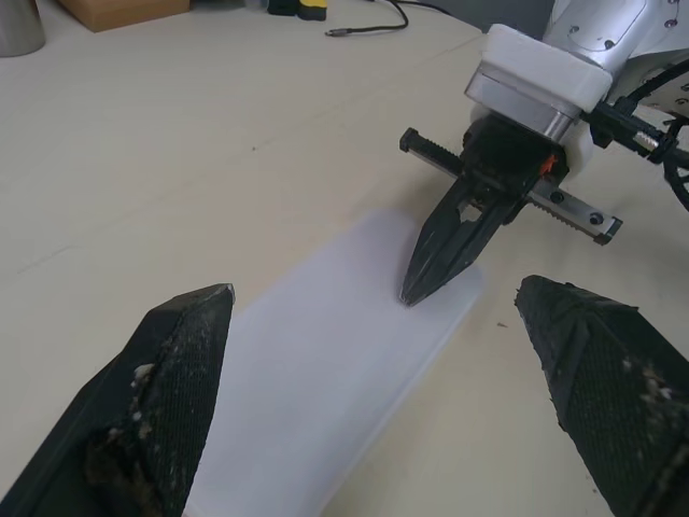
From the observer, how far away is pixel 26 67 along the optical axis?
14.45 inches

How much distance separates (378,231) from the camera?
29.6cm

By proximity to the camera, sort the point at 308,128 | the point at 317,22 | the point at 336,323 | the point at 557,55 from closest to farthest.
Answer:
the point at 557,55, the point at 336,323, the point at 308,128, the point at 317,22

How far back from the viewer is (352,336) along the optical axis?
23.9 centimetres

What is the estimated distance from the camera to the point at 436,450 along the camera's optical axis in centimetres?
20.4

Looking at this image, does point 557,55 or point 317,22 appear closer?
point 557,55

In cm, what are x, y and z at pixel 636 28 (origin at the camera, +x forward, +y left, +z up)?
(19.2, -13.5, 10.7)

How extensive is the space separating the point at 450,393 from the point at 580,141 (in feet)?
0.470

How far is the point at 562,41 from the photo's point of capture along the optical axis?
0.192m

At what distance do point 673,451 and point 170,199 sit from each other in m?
0.290

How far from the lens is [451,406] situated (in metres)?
0.222

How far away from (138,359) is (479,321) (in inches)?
8.85

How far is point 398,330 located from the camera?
24.6 cm

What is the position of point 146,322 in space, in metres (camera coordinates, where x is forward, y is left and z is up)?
(0.074, 0.035, -0.011)

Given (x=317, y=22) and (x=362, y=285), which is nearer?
(x=362, y=285)

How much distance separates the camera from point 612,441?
0.224 feet

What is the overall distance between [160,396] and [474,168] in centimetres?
19.4

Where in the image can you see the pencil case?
(323, 378)
